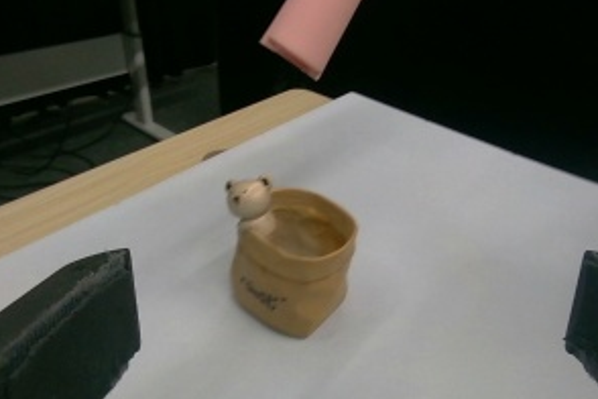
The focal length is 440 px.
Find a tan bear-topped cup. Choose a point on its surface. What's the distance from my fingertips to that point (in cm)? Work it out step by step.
Where the fingertips would meet: at (350, 265), depth: about 11.4 cm
Tan bear-topped cup: at (279, 296), depth: about 28.6 cm
Forward = object depth - fingertip depth = 28.6 - 11.4 = 17.2 cm
Right of the fingertips: about -3.1 cm
Down from the fingertips: about 3.1 cm
Total distance = sqrt(forward^2 + right^2 + down^2) = sqrt(17.2^2 + (-3.1)^2 + 3.1^2) = 17.7 cm
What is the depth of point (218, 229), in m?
0.398
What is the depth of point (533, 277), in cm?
39.1
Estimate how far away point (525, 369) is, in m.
0.313
